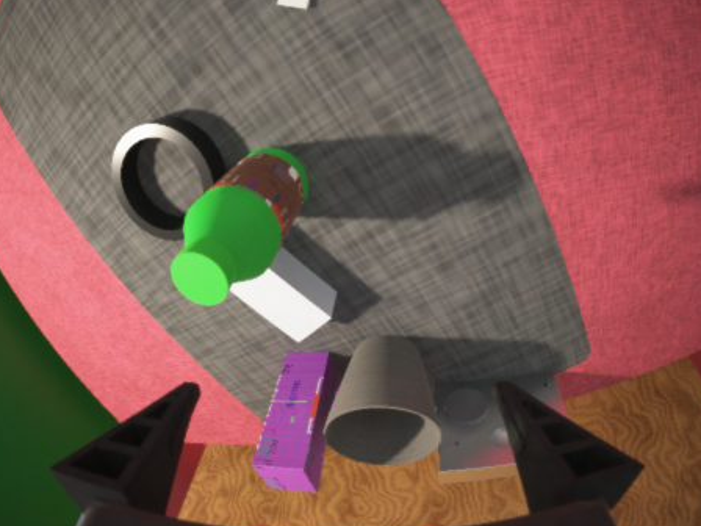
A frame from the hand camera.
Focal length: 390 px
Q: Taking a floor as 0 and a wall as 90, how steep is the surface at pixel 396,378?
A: Around 80 degrees.
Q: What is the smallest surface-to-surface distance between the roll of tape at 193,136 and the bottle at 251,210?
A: Around 9 mm.
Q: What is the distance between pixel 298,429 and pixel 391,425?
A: Around 94 mm.
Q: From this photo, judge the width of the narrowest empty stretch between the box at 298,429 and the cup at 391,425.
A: Around 7 mm.
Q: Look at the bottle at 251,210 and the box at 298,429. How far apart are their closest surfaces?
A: Around 144 mm.
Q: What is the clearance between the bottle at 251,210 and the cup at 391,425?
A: Around 121 mm.
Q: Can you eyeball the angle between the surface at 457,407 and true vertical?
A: Around 0 degrees.
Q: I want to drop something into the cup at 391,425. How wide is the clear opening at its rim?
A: Around 90 mm.
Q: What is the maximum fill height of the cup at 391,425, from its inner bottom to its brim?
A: Around 84 mm.
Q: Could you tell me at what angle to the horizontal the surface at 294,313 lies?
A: Around 0 degrees.
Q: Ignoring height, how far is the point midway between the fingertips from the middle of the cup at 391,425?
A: Around 166 mm.
